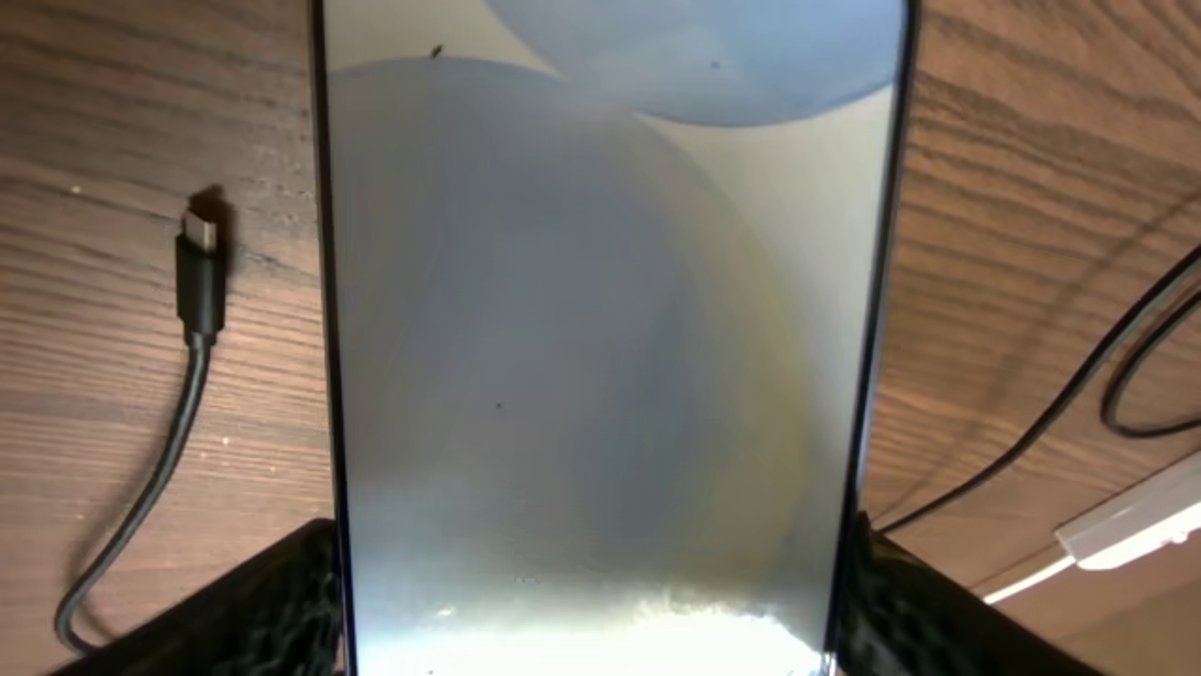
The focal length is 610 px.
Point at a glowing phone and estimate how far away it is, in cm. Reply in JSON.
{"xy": [601, 338], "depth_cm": 7.8}
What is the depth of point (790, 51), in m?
0.070
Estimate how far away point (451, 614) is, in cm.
8.6
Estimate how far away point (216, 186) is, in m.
0.128
